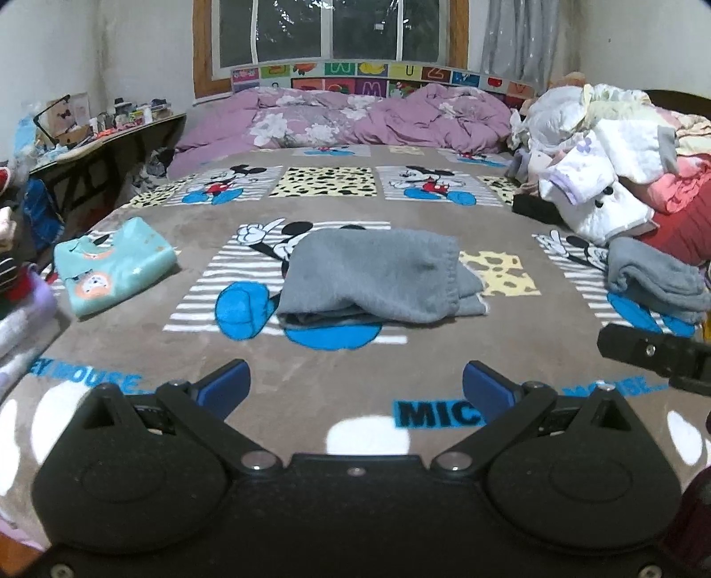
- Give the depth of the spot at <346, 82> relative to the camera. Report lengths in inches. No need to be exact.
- 60 inches
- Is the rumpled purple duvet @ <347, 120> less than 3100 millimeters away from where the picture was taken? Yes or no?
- yes
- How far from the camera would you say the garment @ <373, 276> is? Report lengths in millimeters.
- 389 millimeters
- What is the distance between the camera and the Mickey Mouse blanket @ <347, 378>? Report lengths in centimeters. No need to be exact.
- 32 centimeters
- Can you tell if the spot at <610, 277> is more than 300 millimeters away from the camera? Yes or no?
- yes
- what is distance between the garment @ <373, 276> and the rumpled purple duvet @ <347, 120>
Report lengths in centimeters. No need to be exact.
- 121 centimeters
